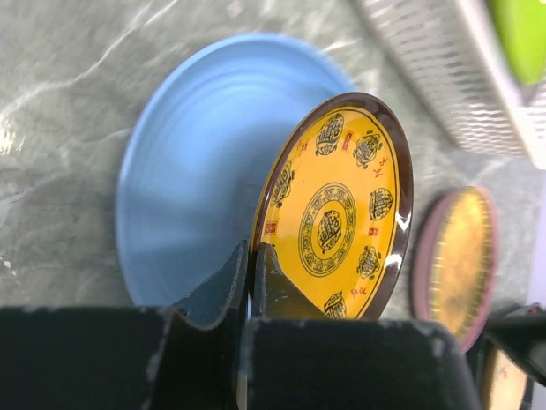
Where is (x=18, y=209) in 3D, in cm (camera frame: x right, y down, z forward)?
(-10.8, 0.2, 14.4)

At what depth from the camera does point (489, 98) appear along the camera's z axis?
28.7 cm

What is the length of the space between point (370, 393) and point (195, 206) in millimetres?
171

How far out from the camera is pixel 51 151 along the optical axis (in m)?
0.150

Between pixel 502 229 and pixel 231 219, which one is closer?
pixel 231 219

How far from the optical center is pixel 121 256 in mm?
160

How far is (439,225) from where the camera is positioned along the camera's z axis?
1.106 ft

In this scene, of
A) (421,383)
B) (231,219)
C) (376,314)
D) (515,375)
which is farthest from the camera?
(515,375)

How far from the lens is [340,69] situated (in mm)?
273

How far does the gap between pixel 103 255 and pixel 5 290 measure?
4.0cm

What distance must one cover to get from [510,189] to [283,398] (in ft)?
2.201

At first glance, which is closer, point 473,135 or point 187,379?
point 187,379

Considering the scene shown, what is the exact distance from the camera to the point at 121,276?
0.173 m

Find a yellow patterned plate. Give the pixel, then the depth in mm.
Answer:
(338, 217), 205 mm

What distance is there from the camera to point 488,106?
297mm

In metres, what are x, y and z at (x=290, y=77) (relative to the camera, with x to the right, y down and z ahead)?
(0.011, -0.081, 0.219)

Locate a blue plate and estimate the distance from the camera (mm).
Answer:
(188,194), 187 mm

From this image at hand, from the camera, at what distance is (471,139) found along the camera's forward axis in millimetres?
376

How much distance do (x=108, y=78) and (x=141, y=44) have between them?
1.01 inches
